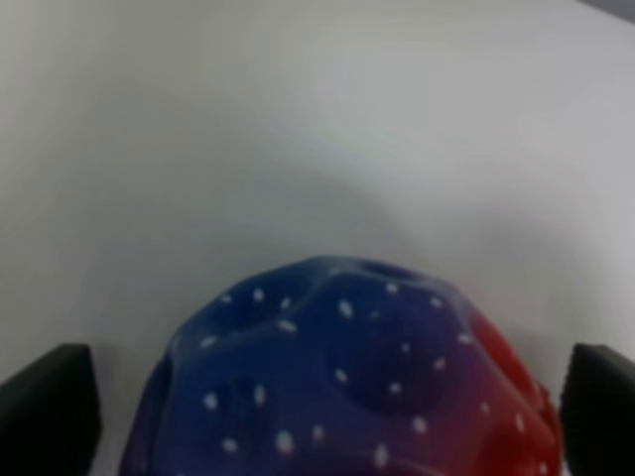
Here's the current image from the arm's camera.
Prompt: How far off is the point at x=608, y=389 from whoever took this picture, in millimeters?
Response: 100 millimeters

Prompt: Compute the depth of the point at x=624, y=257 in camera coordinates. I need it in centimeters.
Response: 14 centimeters

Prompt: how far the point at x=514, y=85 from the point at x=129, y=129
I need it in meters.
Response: 0.09 meters

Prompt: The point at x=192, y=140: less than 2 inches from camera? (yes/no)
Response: no

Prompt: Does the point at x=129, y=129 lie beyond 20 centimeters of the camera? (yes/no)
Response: no

